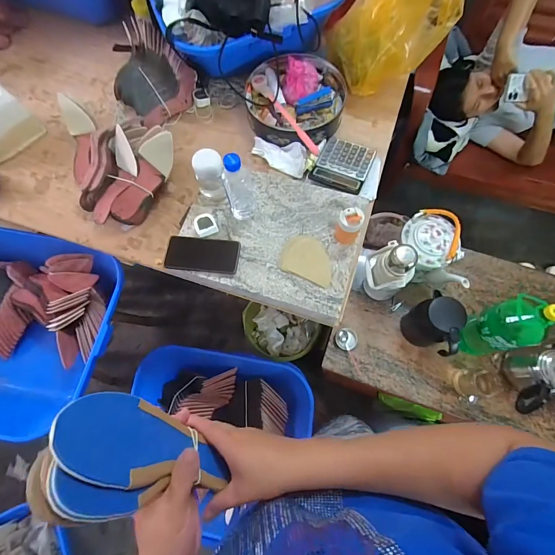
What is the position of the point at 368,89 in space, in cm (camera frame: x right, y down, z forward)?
(25.2, -52.3, 89.4)

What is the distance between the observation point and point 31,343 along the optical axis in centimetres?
100.1

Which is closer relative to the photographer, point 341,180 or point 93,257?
point 341,180

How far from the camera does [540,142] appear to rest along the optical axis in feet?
3.737

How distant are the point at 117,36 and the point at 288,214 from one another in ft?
3.013

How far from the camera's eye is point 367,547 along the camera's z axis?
215 millimetres

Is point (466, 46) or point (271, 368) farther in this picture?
point (466, 46)

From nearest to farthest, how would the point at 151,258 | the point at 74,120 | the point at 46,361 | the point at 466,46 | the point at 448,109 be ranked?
the point at 151,258 < the point at 74,120 < the point at 46,361 < the point at 448,109 < the point at 466,46

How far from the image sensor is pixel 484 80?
1.129 metres

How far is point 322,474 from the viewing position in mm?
345

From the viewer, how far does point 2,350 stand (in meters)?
0.980

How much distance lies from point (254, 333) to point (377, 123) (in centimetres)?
80.5

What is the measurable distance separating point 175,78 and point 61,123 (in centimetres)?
38.7

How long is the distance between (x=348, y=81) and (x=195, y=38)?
41.6 centimetres

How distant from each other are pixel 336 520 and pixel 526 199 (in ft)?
5.982

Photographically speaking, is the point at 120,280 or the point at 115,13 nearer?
the point at 120,280

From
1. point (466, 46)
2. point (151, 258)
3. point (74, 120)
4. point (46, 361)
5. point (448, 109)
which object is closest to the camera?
point (151, 258)

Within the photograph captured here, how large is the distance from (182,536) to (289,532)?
0.104m

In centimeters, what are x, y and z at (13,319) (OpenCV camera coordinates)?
(-79.9, 12.7, 97.4)

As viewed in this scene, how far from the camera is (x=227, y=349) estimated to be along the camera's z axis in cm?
144.5

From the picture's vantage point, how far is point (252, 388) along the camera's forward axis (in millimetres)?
1140

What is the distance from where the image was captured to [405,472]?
32.8 cm

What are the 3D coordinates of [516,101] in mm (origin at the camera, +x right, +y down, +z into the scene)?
(771, -569, 1039)
